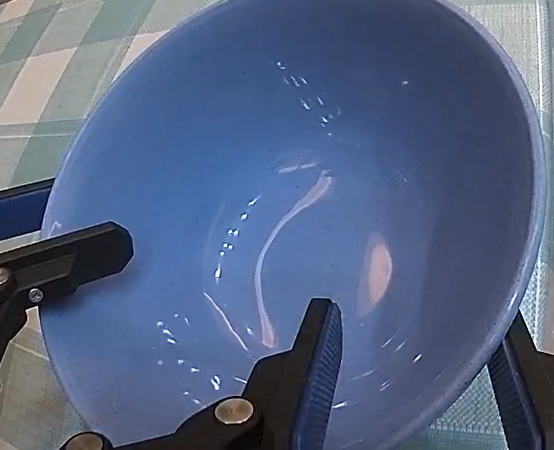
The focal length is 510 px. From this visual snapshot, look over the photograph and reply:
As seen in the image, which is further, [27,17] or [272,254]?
[27,17]

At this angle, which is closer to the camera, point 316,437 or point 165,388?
point 316,437

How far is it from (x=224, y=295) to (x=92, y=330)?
0.057m

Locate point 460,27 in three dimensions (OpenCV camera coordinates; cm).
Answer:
(5.3, -6.0, 13.7)

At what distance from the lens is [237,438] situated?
7.9 centimetres

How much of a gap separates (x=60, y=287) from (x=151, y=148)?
0.236ft

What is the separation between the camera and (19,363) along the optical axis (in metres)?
0.277

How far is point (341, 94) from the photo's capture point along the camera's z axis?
188mm

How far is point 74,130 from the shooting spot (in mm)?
342

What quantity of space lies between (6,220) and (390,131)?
152 mm

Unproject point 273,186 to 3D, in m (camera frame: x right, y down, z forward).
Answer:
(-0.002, -0.016, 0.210)

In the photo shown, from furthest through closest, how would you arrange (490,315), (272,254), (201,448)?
(272,254) → (490,315) → (201,448)

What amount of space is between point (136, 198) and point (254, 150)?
0.052 meters

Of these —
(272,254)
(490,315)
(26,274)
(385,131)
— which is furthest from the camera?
(272,254)

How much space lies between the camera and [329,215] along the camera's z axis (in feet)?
0.655

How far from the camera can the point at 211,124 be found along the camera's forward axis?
0.669 ft

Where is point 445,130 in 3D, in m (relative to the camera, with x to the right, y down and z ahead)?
(0.055, -0.031, 0.159)

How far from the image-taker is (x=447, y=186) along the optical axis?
6.39 inches

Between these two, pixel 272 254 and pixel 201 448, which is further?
pixel 272 254

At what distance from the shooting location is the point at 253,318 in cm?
19.5

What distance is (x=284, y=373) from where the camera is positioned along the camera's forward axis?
9.4 centimetres

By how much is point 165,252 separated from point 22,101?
0.290m

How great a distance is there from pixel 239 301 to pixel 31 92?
0.315 meters
